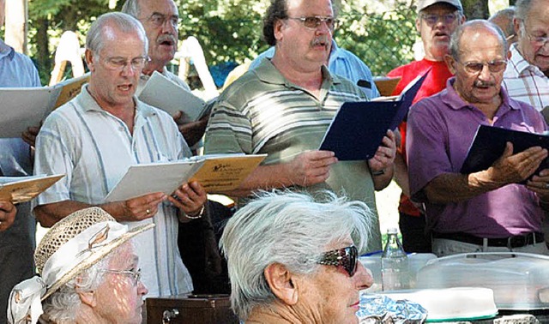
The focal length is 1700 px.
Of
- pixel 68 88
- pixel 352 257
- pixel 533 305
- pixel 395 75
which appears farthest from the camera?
pixel 395 75

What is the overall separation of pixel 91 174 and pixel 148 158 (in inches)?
14.1

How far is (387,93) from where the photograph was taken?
9.89 metres

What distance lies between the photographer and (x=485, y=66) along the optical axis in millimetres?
8779

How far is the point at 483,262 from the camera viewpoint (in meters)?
7.10

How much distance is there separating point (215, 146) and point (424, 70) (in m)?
2.43

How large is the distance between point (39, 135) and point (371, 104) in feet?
4.98

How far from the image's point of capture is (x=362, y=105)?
776 cm

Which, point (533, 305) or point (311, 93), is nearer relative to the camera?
point (533, 305)

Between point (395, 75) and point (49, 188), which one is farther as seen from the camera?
point (395, 75)

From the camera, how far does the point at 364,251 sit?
307 inches

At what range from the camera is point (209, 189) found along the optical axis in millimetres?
7711

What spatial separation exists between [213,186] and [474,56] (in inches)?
72.9

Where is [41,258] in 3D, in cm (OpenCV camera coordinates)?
(-77, 32, 563)

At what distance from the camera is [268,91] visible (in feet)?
27.7

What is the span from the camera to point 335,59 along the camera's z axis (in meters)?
10.3

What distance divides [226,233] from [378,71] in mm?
12128

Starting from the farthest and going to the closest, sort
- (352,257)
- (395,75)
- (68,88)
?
(395,75), (68,88), (352,257)

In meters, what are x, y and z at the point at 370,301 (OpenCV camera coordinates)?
(0.34, 0.50, 6.09)

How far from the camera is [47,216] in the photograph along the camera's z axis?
24.5 ft

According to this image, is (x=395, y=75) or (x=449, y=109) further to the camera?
(x=395, y=75)

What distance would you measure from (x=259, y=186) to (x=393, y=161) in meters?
0.77

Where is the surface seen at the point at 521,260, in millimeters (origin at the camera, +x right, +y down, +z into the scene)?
(1020, 406, 7036)
